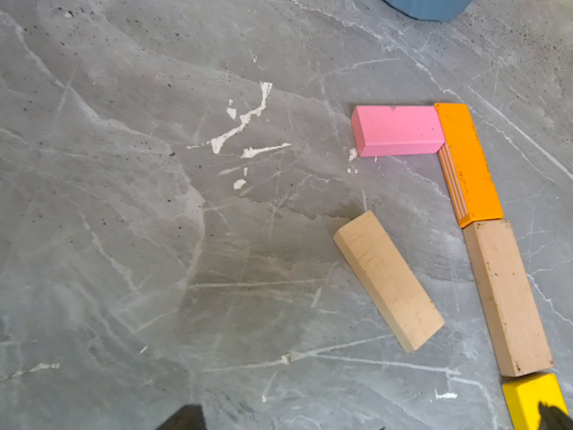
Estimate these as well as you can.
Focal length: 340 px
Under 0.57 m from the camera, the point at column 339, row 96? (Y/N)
Y
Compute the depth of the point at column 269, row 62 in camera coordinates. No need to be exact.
0.24 m
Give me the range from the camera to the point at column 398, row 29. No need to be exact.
0.27 m
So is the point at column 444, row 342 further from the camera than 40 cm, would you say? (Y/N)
N
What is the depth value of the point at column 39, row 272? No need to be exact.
0.18 m
